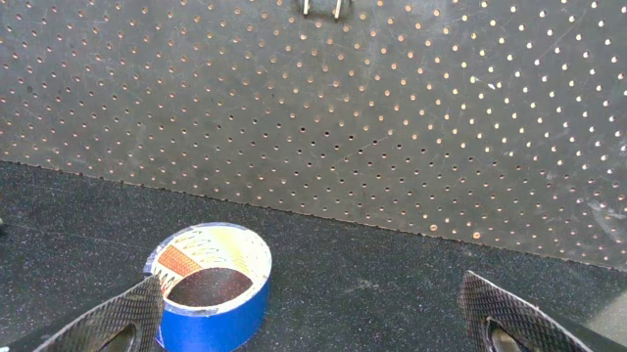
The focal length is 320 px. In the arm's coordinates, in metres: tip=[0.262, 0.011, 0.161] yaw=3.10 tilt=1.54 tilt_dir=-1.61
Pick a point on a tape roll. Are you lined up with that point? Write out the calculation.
Tape roll: at (210, 263)
Going straight down, the gripper lands: below the picture
Offset right in the picture ~ -0.073 m
Offset up in the picture ~ 0.135 m
Picture right, in the arm's axes = (cos(yaw), sin(yaw)) = (cos(3.10), sin(3.10)) = (-0.999, 0.042)
Picture up, in the arm's axes = (-sin(yaw), cos(yaw)) = (-0.042, -0.999)
Move = offset right * picture right + offset up * picture up = -0.073 * (-0.999, 0.042) + 0.135 * (-0.042, -0.999) = (0.067, -0.138) m
New position = tip + move = (0.262, 0.011) + (0.067, -0.138) = (0.329, -0.127) m
Distance to move = sqrt(0.067**2 + (-0.138)**2) = 0.153 m
Lined up (within 0.02 m)? 0.153 >= 0.02, so no
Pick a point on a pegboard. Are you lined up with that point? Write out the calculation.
Pegboard: at (412, 116)
Going straight down, the gripper lands: below the picture
Offset right in the picture ~ 0.097 m
Offset up in the picture ~ 0.237 m
Picture right, in the arm's axes = (cos(yaw), sin(yaw)) = (cos(3.10), sin(3.10)) = (-0.999, 0.042)
Picture up, in the arm's axes = (-sin(yaw), cos(yaw)) = (-0.042, -0.999)
Move = offset right * picture right + offset up * picture up = 0.097 * (-0.999, 0.042) + 0.237 * (-0.042, -0.999) = (-0.107, -0.233) m
New position = tip + move = (0.262, 0.011) + (-0.107, -0.233) = (0.155, -0.222) m
Distance to move = sqrt((-0.107)**2 + (-0.233)**2) = 0.256 m
Lined up (within 0.02 m)? 0.256 >= 0.02, so no
